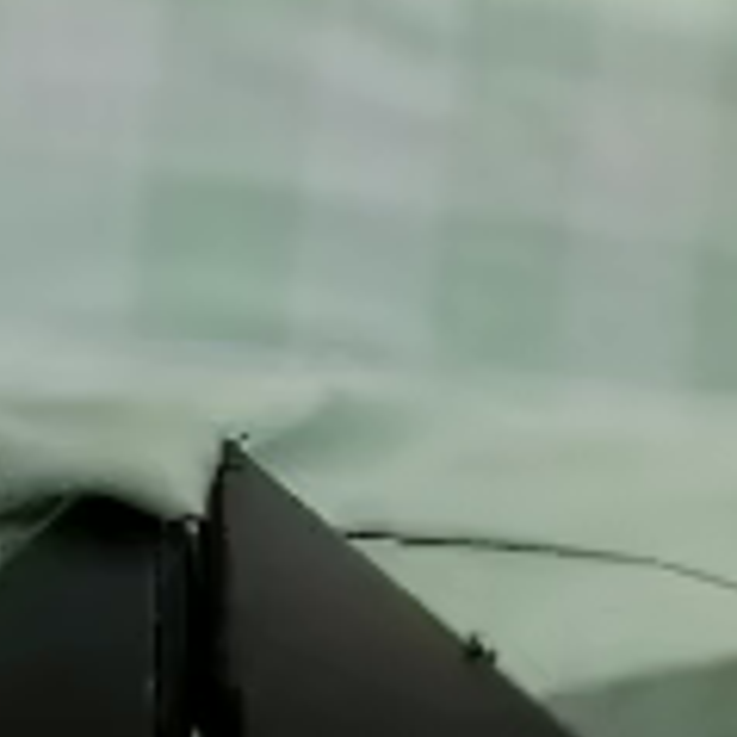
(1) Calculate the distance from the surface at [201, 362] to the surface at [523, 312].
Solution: 8.7 cm
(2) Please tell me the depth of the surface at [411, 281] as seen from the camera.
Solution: 35.4 cm
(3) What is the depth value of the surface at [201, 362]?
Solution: 32.4 cm
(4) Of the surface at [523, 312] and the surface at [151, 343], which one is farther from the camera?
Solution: the surface at [523, 312]
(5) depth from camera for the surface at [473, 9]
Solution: 36.2 cm
